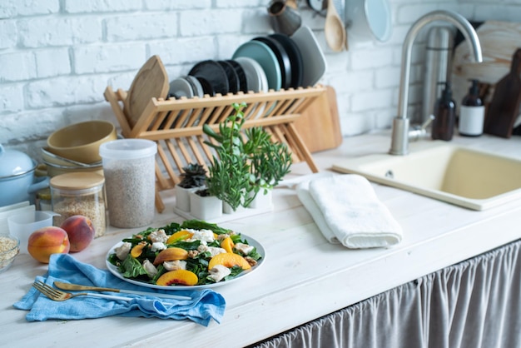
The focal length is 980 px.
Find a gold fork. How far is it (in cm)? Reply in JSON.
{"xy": [68, 295], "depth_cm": 154.1}
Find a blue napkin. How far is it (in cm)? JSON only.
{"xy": [111, 307], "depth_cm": 150.5}
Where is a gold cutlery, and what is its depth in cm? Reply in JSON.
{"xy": [114, 290], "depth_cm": 155.6}
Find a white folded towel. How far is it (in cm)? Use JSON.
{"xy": [349, 211], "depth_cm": 184.2}
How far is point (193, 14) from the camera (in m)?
2.174
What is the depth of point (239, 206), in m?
1.883
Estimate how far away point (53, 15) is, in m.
1.955
